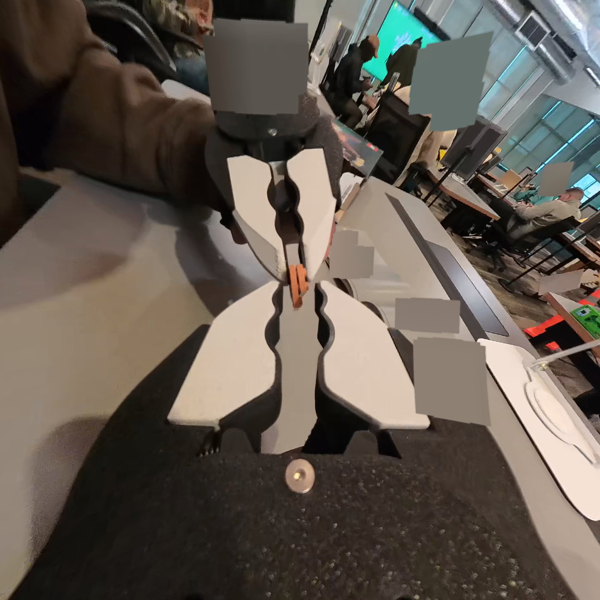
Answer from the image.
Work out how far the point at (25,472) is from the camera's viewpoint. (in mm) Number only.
129
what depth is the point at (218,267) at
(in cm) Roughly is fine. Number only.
27
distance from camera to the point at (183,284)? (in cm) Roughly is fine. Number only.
24
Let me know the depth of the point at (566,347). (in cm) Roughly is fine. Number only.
137
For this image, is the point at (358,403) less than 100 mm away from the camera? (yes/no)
yes
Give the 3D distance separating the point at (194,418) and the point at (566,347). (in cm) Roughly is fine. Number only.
199
